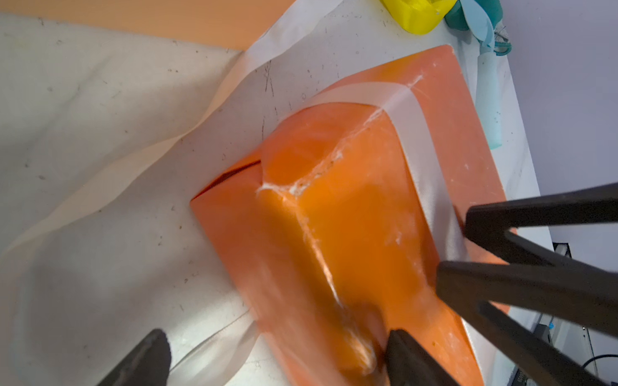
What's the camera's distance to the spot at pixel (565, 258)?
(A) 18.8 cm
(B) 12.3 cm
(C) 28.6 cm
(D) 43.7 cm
(B)
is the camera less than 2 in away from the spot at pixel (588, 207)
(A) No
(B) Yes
(A)
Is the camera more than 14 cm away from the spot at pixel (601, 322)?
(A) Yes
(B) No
(B)
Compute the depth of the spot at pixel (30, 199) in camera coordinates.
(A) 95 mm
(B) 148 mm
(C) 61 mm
(A)
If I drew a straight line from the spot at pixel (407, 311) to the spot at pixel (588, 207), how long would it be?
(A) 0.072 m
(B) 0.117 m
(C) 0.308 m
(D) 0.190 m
(A)
